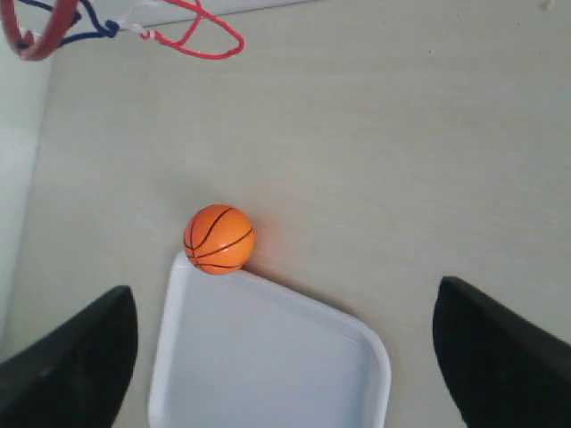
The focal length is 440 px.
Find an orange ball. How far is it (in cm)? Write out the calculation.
Position in the image: (219, 237)
Opposite edges: (184, 239), (254, 239)
Apparent size = 254 − 184 = 70 px
Physical size ≈ 5.5 cm
Distance from the camera = focal length × physical size ÷ apparent size = 440 × 5.5 ÷ 70 = 34.6 cm
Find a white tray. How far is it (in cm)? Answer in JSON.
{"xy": [268, 358], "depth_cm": 35.0}
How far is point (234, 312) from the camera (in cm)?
38.5
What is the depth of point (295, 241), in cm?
34.3
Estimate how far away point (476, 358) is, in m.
0.097
